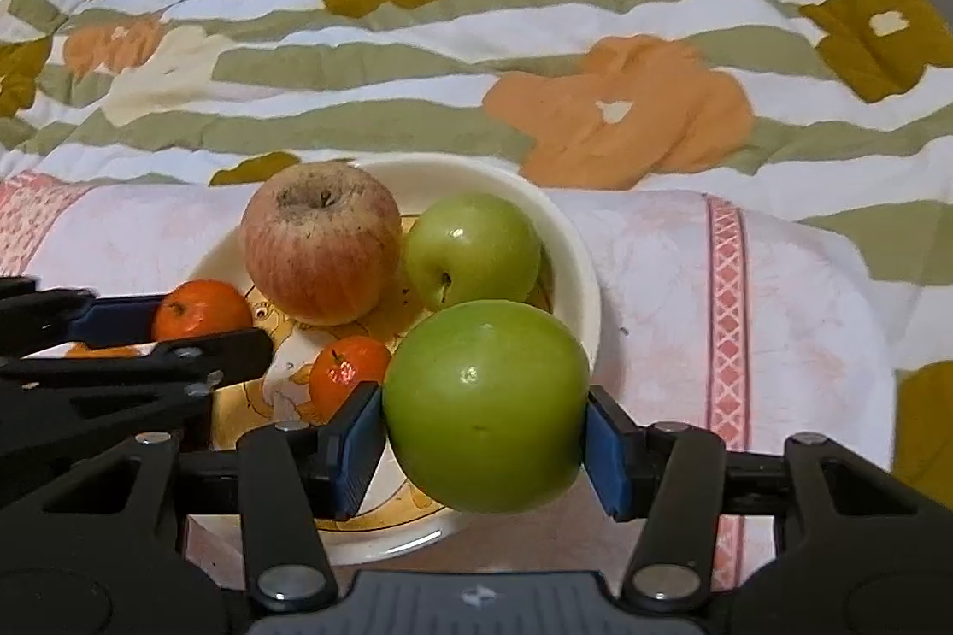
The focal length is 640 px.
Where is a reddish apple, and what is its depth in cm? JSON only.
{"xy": [321, 227], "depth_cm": 24.6}
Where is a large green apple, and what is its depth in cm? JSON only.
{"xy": [483, 393], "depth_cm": 12.1}
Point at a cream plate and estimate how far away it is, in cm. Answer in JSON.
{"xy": [279, 397], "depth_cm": 26.8}
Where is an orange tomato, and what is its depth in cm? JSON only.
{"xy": [355, 359], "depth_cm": 23.6}
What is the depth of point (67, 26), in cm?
110.3
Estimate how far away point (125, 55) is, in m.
0.972
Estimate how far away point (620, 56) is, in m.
0.684
